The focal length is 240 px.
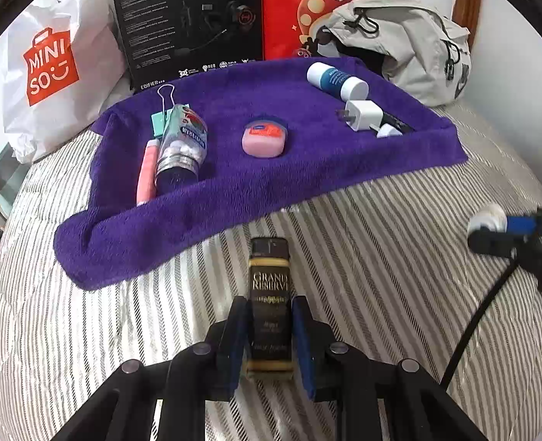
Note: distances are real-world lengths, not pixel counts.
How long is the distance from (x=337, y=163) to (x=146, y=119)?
0.709 ft

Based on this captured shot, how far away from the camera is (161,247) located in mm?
130

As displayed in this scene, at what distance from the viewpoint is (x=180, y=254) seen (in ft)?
0.47

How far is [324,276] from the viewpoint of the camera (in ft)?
0.44

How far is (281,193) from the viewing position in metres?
0.15

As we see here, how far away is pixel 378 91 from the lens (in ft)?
0.84

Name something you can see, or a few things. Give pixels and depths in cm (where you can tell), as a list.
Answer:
- black headset box [188,26]
- small dark bottle [269,295]: 11.8 cm
- clear bottle [181,145]
- red bag [311,10]
- white Miniso bag [49,67]
- green binder clip [163,110]

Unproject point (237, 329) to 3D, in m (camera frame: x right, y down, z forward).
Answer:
(-0.014, 0.045, 0.090)

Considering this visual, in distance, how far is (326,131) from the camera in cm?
21.1

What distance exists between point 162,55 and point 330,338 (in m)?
0.40

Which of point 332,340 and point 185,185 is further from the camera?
point 185,185

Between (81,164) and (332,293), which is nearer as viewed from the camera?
(332,293)

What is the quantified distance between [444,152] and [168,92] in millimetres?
305

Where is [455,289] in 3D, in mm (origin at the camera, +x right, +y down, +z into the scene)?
(129, 44, 122)

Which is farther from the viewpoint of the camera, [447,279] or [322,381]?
[447,279]

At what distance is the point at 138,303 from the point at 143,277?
18 mm

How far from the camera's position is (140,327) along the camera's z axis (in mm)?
114

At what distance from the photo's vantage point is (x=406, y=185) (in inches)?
7.04
